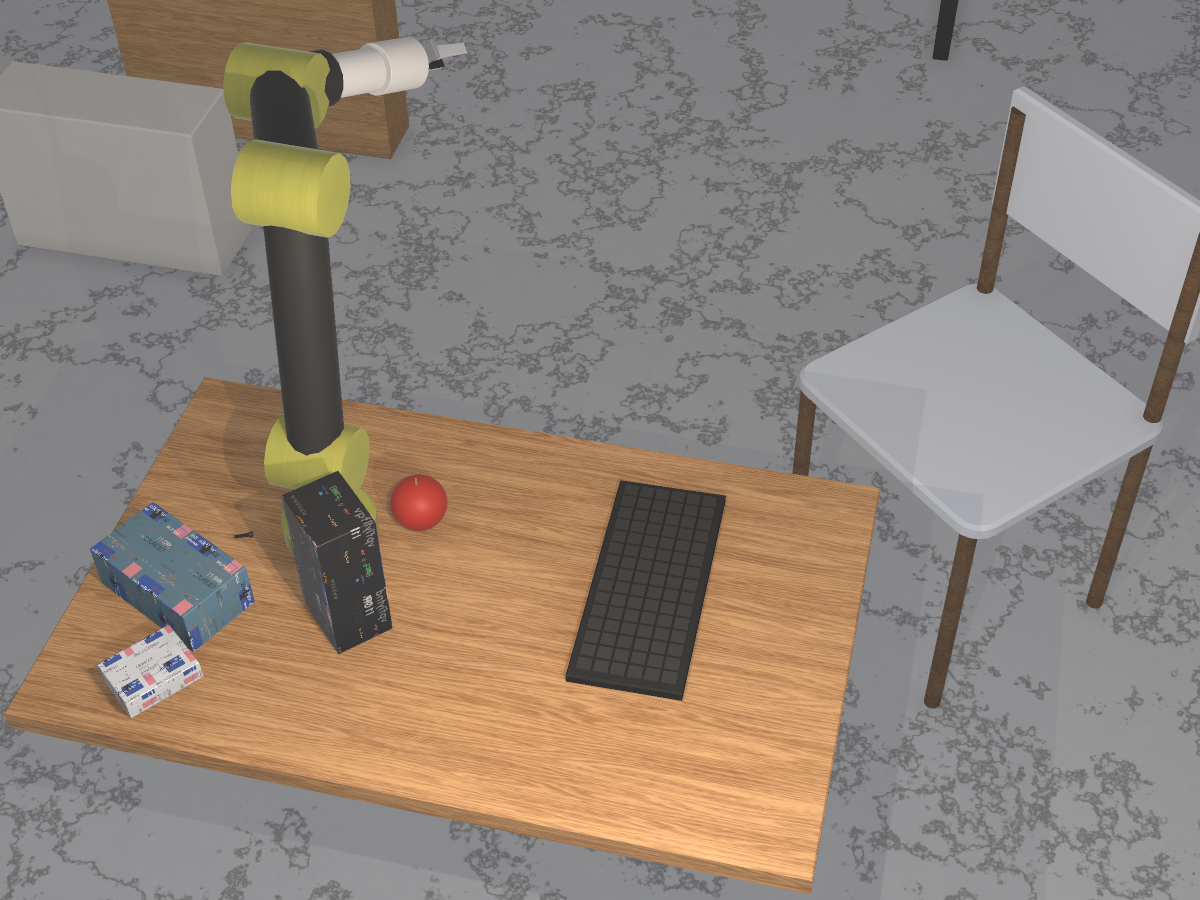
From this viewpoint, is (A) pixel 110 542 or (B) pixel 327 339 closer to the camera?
(B) pixel 327 339

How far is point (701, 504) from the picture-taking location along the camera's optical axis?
2002 millimetres

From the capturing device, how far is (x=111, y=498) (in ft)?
10.37

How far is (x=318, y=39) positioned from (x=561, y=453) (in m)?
1.96

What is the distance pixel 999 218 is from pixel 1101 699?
0.82 metres

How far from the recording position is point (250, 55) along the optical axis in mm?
1851

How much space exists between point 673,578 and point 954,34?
275.6 centimetres

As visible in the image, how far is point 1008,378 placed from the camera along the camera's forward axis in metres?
2.69

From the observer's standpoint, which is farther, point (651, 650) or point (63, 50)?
point (63, 50)

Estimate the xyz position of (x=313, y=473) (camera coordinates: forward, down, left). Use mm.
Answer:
(1862, 26, 320)

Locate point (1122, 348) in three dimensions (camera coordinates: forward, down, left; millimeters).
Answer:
(3421, -208, -1070)

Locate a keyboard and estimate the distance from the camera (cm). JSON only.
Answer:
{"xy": [647, 591], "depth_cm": 190.9}

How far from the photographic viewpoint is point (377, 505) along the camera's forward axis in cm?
202.7

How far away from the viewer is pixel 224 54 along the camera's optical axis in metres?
3.81

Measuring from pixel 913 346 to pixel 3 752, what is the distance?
1.65 metres

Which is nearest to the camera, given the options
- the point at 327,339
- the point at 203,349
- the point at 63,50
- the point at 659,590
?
the point at 327,339

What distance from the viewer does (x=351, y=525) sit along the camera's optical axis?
5.769ft

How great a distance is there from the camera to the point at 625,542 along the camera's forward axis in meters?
1.96
